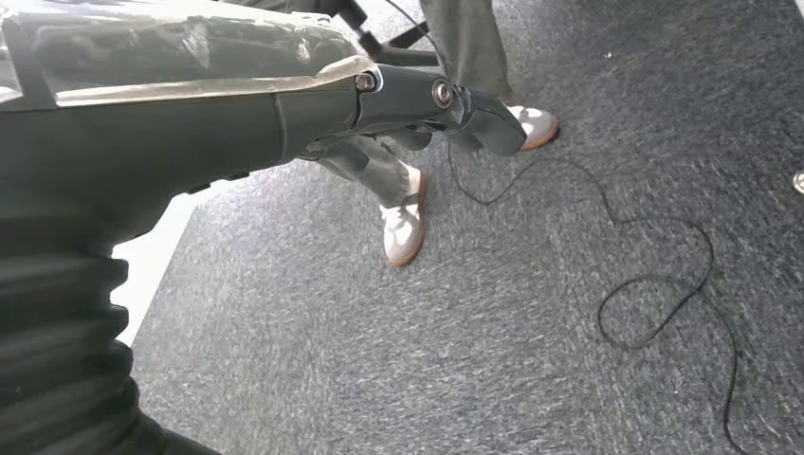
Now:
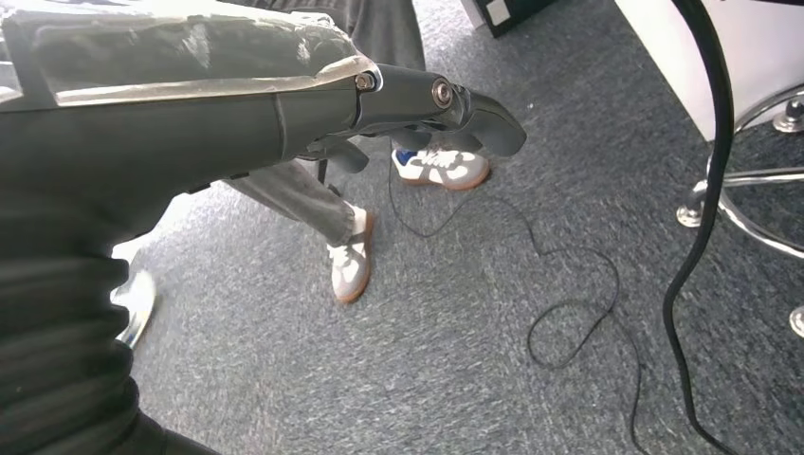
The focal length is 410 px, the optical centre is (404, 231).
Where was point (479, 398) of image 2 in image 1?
[540, 373]
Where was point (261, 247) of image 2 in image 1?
[312, 206]
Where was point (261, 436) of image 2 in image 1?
[313, 392]
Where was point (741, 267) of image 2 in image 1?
out of view
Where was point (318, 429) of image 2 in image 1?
[369, 391]
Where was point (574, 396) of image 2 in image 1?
[651, 380]
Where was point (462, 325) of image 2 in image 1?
[523, 295]
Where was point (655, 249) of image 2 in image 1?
[761, 221]
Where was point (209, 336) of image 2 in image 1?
[262, 291]
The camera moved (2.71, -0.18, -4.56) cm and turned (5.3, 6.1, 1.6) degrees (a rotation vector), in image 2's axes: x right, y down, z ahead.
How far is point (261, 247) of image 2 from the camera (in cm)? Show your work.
Match in image 1: (312, 206)
Lens distortion: small
With the camera's turn undone = (312, 206) rotated by (-5.3, -6.1, -1.6) degrees = (265, 247)
Parallax in x = 265 − 261 = 4 px, too small to triangulate
Depth ≈ 133.6 cm
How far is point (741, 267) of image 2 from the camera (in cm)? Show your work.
Match in image 1: out of view, so can't triangulate
Depth ≈ 58.6 cm
